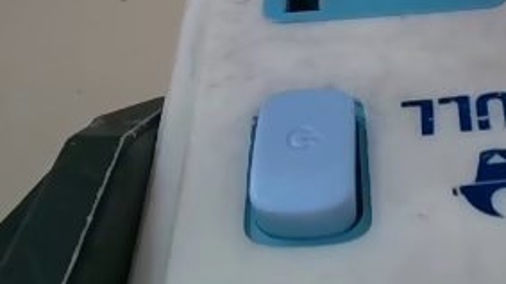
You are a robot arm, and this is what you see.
Set the gripper width for the blue switch at pixel 301,174: how wide is it? Round it. Say it as you would aloud.
one centimetre
So how far away from us is the blue switch at pixel 301,174 in this picture? Round it. Say it as you would aloud.
seven centimetres
